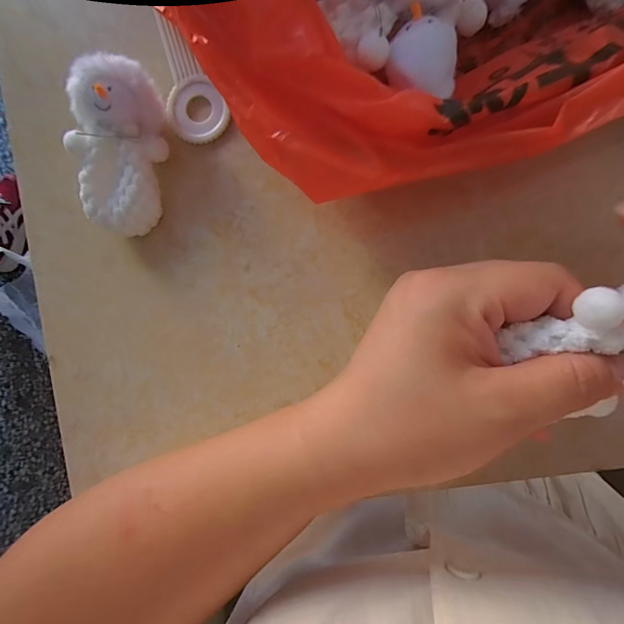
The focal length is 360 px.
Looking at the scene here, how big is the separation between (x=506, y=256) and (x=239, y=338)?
5.80 inches

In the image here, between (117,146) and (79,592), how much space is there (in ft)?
0.669

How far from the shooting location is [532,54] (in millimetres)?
152

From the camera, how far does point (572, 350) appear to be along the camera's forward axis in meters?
0.116

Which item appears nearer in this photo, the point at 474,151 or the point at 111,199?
the point at 474,151

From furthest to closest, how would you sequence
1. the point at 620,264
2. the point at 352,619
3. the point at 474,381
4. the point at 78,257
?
the point at 78,257
the point at 620,264
the point at 352,619
the point at 474,381

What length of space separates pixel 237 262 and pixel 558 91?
0.161 meters

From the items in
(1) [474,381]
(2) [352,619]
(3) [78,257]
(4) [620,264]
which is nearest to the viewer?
(1) [474,381]

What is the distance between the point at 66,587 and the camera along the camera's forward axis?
0.485ft

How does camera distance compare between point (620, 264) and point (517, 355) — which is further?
point (620, 264)

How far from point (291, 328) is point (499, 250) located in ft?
0.379

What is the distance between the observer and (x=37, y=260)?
21.6cm

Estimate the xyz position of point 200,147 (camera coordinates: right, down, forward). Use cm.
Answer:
(-6.3, -9.3, 20.3)

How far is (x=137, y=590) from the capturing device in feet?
0.463

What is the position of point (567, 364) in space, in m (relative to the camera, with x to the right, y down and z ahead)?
(0.080, 0.016, 0.113)

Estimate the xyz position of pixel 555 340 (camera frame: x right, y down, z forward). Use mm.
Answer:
(80, 9, 117)

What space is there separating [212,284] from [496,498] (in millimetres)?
232

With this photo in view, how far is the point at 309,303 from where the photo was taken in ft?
0.644

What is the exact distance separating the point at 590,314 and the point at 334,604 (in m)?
0.144

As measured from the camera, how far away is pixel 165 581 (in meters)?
0.140

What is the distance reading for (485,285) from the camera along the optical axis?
0.113m

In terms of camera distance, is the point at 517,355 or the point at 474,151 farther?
the point at 474,151

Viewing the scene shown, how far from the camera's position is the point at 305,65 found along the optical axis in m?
0.130
